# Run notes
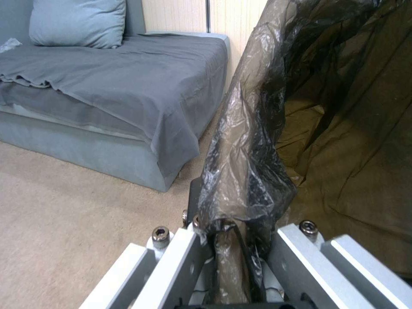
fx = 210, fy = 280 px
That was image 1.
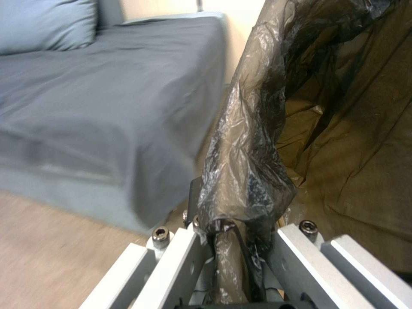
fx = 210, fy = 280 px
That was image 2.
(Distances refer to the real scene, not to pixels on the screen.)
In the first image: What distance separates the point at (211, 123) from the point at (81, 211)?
My estimate is 655mm.

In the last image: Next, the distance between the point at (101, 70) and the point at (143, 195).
The distance is about 370mm.

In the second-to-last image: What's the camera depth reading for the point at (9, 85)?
784mm or so.

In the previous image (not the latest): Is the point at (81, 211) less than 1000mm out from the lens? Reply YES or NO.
YES.

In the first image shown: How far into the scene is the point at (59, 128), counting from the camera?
The point at (59, 128) sits about 858mm away.

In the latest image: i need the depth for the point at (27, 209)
Maybe 719mm.

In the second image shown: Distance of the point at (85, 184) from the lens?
543mm or so.

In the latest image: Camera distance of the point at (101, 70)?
I'd say 615mm.

